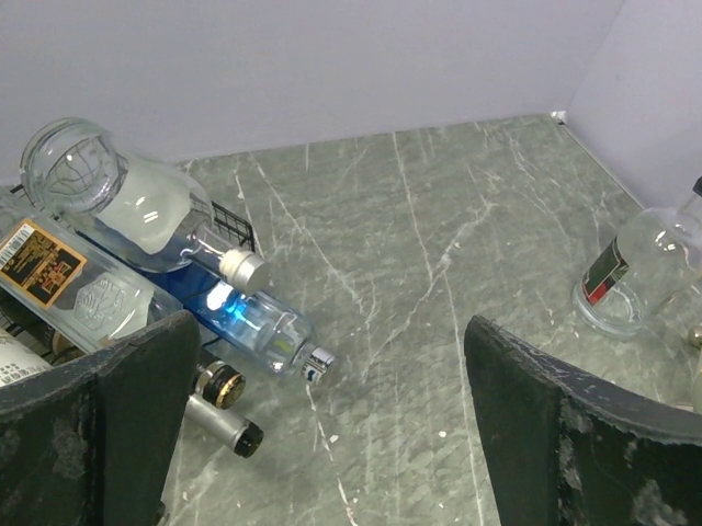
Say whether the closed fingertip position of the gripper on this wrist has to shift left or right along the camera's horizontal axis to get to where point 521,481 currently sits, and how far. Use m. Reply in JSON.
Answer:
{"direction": "right", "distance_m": 0.043}

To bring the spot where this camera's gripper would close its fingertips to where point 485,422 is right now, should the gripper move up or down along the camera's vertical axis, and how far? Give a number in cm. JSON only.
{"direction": "down", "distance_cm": 2.4}

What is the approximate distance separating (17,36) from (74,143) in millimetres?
202

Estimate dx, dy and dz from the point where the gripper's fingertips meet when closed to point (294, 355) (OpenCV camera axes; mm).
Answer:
(-47, 69, 299)

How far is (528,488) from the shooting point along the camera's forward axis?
9.7cm

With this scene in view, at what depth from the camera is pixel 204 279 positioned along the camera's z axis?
0.468 m

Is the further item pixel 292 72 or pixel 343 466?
pixel 292 72

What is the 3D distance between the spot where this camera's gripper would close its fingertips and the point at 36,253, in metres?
0.310

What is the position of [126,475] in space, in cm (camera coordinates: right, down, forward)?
(-4.8, 4.5, 10.0)

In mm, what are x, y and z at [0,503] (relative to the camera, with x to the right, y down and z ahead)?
(-48, 33, 64)

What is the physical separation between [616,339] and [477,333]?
21.60 inches

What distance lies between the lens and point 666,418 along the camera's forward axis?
0.071 metres

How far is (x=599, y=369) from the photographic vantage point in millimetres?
556

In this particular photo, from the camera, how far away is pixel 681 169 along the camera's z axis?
73.6cm

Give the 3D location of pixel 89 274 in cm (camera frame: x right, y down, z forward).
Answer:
(-19.2, 0.9, 34.5)

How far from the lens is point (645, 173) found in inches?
31.27

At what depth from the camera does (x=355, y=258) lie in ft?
2.025

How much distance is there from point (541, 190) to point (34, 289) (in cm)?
68.6

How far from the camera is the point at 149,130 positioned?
25.46 inches

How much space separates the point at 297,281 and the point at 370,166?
24.9cm

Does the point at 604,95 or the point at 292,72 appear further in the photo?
the point at 604,95

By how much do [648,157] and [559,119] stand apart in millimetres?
178

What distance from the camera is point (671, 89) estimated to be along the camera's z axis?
2.379 ft

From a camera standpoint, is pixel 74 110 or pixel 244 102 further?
pixel 244 102

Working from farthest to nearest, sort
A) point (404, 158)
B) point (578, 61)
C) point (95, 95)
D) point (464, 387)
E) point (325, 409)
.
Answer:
point (578, 61) → point (404, 158) → point (95, 95) → point (464, 387) → point (325, 409)

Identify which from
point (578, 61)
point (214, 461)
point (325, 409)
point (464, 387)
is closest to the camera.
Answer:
point (214, 461)

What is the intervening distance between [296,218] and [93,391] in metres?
0.569
